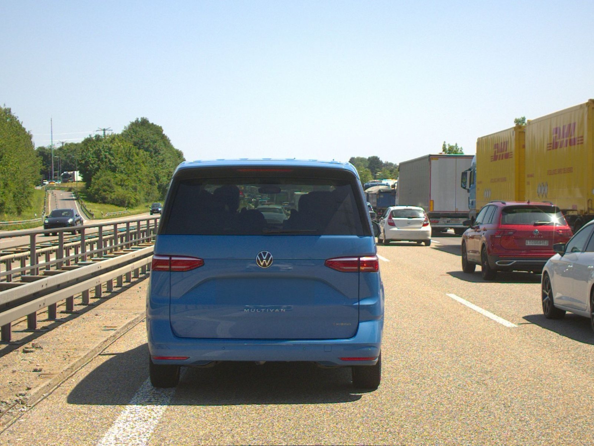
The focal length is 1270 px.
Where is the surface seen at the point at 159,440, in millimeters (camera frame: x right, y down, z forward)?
(-888, 1399, 8236)

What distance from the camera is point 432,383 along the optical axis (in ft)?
36.4

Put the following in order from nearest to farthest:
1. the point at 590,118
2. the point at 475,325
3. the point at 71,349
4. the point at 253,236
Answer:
1. the point at 253,236
2. the point at 71,349
3. the point at 475,325
4. the point at 590,118

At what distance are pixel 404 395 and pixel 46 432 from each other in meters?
3.09

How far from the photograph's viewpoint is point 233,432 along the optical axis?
28.4 feet

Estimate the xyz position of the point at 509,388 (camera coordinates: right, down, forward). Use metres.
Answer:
(1.79, 1.38, 10.71)

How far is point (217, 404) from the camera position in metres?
9.83

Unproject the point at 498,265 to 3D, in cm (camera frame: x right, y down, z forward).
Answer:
(408, 86, 2575)

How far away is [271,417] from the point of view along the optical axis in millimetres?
9184

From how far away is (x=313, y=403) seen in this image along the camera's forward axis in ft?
32.1

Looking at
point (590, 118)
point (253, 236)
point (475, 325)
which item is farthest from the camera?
point (590, 118)

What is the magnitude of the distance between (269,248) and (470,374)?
2.94 m

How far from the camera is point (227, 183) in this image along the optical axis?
9675mm

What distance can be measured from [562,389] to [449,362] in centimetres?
204

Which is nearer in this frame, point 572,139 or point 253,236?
point 253,236

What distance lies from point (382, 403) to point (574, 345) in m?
5.03

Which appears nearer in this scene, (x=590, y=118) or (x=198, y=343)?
(x=198, y=343)

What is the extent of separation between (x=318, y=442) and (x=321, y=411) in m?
1.33

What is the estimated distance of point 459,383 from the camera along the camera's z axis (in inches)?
434

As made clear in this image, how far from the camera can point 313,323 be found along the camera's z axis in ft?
31.4

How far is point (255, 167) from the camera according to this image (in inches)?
387

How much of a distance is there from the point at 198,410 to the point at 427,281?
54.9 ft
